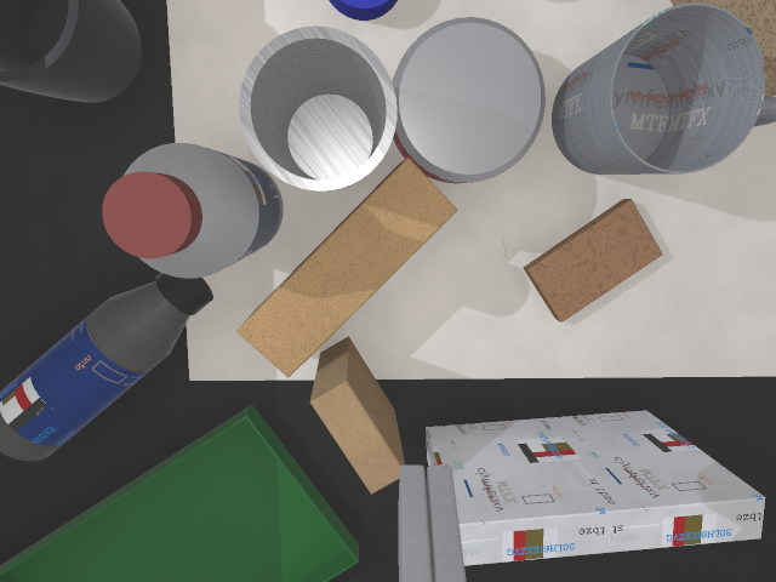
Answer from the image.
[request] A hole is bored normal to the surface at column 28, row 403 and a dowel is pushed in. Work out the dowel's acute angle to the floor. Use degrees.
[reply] 75°
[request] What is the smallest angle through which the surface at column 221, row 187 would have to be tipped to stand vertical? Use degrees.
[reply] 31°
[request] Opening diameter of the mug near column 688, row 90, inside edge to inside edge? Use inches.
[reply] 3 inches
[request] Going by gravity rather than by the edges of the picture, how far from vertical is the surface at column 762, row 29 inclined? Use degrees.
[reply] 0°
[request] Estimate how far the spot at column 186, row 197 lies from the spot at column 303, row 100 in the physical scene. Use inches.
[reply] 5 inches
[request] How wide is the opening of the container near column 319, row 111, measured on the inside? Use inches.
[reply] 2 inches
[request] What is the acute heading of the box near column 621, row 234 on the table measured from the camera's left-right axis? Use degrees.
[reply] 35°
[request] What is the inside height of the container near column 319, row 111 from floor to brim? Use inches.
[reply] 4 inches
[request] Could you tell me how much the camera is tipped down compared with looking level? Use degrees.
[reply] 79°
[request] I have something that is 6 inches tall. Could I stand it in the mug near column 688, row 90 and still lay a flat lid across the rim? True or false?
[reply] False
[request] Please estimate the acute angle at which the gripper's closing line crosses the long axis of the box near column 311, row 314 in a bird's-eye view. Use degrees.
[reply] 46°
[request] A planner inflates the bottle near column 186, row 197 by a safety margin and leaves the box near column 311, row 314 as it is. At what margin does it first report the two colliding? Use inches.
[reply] 1 inch
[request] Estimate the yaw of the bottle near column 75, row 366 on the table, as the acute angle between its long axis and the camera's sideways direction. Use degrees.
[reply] 39°
